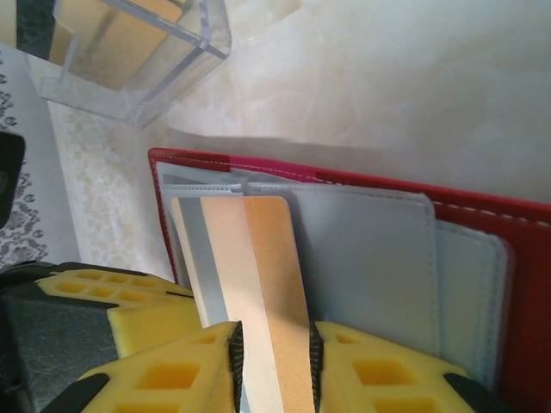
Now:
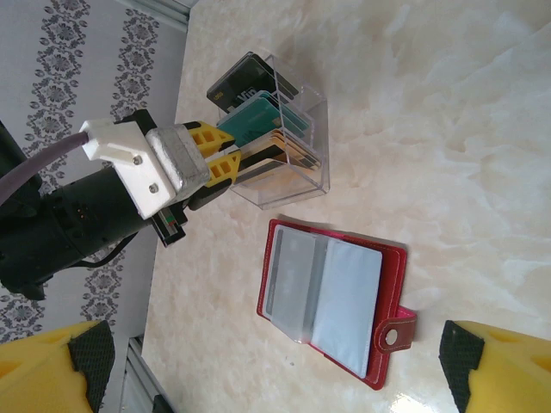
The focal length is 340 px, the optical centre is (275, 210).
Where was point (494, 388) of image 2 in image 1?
on the gripper
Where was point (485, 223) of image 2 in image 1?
out of view
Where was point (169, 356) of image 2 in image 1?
hidden
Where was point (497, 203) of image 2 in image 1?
out of view
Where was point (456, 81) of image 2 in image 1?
out of view
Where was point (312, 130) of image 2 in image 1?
out of view
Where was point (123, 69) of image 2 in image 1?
out of view
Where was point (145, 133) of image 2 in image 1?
moved
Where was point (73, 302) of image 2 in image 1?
out of view
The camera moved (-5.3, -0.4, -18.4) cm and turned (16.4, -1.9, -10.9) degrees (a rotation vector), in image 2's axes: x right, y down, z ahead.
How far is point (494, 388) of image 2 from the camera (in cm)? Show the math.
Same point in image 1: it moves with the camera, so can't triangulate
Depth ≈ 7.2 cm
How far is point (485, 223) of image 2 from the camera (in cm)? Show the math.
Same point in image 1: out of view, so can't triangulate
Depth ≈ 20.1 cm
